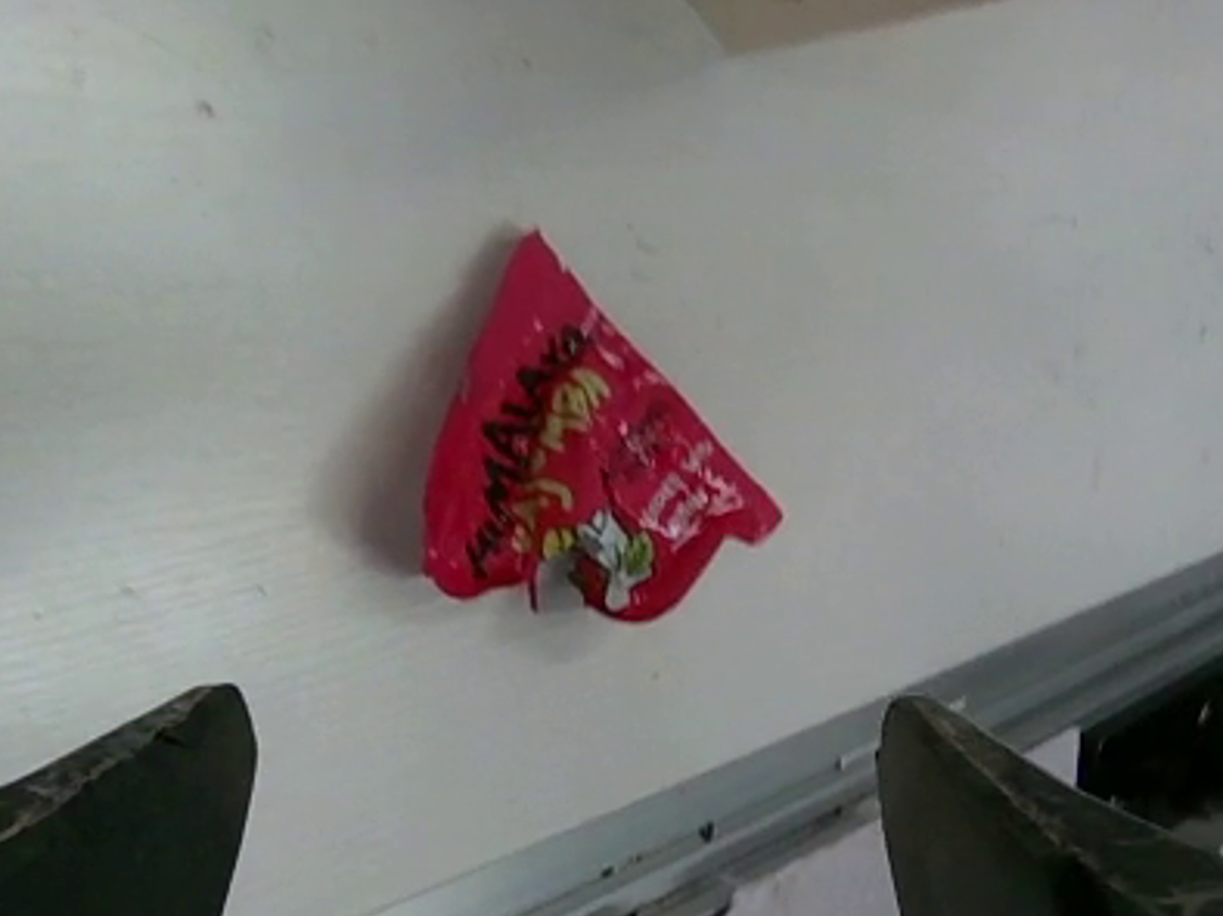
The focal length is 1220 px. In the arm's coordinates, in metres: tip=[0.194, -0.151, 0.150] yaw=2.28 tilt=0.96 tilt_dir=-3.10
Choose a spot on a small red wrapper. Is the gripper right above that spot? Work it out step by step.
Small red wrapper: at (575, 461)
Where the gripper would land: (147, 571)
Gap right in the picture: about 0.095 m
Gap up in the picture: about 0.019 m
Picture right, in the arm's axes = (cos(yaw), sin(yaw)) = (cos(2.28), sin(2.28)) = (-0.651, 0.759)
Picture up, in the arm's axes = (-sin(yaw), cos(yaw)) = (-0.759, -0.651)
Move = gap right * picture right + gap up * picture up = 0.095 * (-0.651, 0.759) + 0.019 * (-0.759, -0.651) = (-0.076, 0.060) m
Target = tip + move = (0.194, -0.151) + (-0.076, 0.060) = (0.118, -0.091) m
Length of the move = sqrt((-0.076)^2 + 0.060^2) = 0.097 m
Lined up (within 0.02 m)? 0.097 >= 0.02, so no
